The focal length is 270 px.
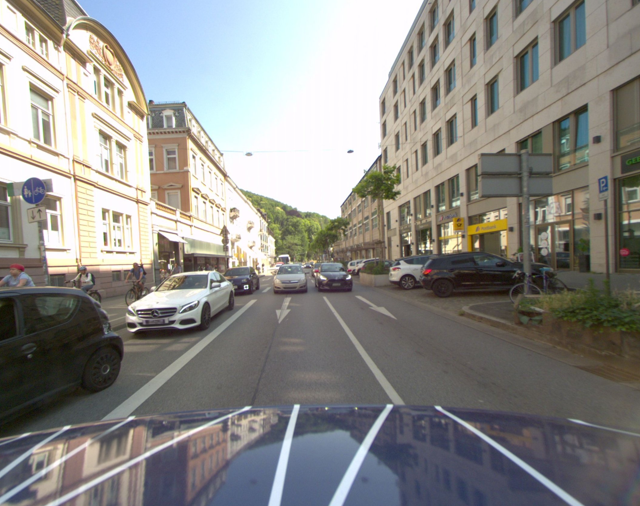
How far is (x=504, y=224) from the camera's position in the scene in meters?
18.6

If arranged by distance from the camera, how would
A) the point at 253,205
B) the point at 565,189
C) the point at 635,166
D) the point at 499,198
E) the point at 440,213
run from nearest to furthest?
the point at 499,198, the point at 635,166, the point at 565,189, the point at 440,213, the point at 253,205

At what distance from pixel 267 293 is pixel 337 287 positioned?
13.0 ft

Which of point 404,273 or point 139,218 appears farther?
point 139,218

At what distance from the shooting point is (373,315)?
8430mm

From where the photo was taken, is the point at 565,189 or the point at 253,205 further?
the point at 253,205

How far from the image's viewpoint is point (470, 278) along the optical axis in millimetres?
10317

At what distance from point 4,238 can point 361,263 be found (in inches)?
865

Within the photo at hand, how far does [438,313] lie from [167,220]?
20.5 metres

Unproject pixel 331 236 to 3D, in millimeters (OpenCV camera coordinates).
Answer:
(1692, -2742, 46715)

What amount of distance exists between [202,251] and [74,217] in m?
15.8

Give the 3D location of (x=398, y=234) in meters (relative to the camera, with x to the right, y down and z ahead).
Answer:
(10.14, -2.38, 37.58)

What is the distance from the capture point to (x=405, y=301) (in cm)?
1116

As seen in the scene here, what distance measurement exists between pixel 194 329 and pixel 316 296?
729 cm

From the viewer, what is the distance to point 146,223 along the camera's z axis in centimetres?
1783

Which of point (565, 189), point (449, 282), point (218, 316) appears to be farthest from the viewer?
point (565, 189)

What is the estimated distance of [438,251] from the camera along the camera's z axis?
2745 centimetres

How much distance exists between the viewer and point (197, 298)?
6756 millimetres

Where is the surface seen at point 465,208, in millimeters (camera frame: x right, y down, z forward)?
(11243, -3369, 22716)

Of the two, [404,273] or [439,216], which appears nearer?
[404,273]

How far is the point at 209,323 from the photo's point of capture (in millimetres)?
6844

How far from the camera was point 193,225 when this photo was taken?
84.3ft

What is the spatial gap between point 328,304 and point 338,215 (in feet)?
84.0
